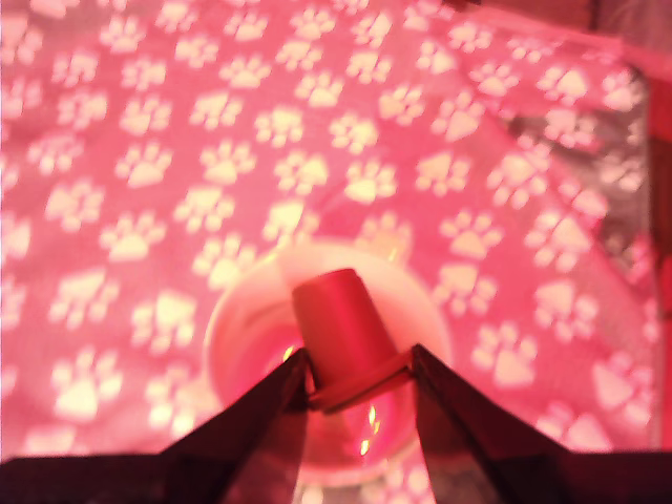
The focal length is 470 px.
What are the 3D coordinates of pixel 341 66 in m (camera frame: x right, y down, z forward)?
(0.002, -0.125, 0.313)

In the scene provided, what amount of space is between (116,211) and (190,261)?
0.052 meters

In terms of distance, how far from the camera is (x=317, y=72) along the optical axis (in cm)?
30.9

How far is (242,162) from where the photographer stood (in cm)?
27.3

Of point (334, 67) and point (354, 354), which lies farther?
point (334, 67)

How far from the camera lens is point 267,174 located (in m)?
0.270

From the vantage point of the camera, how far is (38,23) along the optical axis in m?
0.313

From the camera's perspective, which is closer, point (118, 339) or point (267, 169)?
point (118, 339)

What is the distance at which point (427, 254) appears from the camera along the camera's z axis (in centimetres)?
25.1

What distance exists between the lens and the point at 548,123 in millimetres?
297

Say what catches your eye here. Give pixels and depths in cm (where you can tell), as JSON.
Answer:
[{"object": "coffee capsule", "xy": [338, 334], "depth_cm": 11.9}, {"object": "coffee cup", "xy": [243, 315]}]

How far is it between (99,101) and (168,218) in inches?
3.84

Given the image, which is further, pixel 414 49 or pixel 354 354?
pixel 414 49

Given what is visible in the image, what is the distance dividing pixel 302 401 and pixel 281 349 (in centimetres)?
10.5

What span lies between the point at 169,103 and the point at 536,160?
0.222m

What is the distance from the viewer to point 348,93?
30.2cm

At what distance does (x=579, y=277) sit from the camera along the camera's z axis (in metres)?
0.247

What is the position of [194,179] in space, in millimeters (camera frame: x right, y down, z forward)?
(-81, -44, 266)
